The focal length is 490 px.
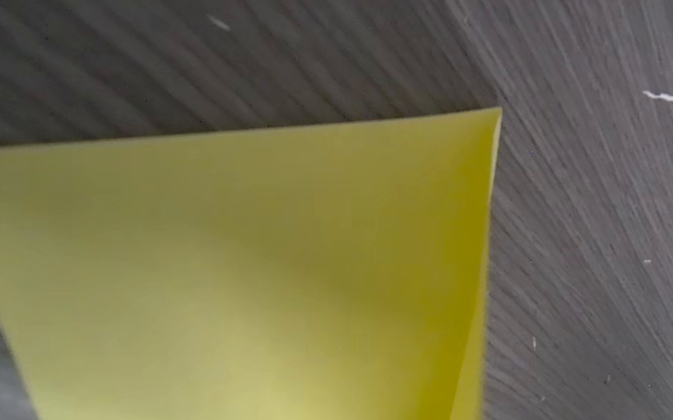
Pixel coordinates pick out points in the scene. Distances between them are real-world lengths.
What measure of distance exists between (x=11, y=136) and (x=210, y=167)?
26mm

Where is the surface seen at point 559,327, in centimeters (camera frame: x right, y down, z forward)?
(7.8, 3.8, 15.5)

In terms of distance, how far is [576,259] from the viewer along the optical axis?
0.479 feet

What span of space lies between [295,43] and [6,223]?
52 millimetres

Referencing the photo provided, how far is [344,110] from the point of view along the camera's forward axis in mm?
101

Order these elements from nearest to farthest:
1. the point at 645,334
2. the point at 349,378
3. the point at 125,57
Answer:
the point at 125,57 → the point at 349,378 → the point at 645,334

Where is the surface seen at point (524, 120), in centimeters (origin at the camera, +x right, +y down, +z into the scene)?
(4.8, -2.1, 11.8)

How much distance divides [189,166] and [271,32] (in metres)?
0.026

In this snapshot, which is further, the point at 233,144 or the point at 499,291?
the point at 499,291

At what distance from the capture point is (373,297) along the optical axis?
0.114m

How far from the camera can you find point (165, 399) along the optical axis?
0.107 metres

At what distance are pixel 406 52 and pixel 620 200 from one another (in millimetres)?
93

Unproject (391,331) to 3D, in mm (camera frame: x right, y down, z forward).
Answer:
(14, 28, 119)

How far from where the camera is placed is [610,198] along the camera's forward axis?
5.56 inches

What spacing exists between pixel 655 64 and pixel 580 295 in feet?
0.241

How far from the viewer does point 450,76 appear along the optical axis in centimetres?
10.7

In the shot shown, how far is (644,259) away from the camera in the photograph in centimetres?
16.1

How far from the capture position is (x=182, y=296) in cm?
10.1

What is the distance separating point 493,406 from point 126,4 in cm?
14.3

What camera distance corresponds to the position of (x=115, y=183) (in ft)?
0.298

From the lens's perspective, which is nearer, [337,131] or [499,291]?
[337,131]

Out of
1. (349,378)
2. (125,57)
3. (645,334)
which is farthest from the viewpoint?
(645,334)

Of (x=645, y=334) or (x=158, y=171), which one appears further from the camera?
(x=645, y=334)
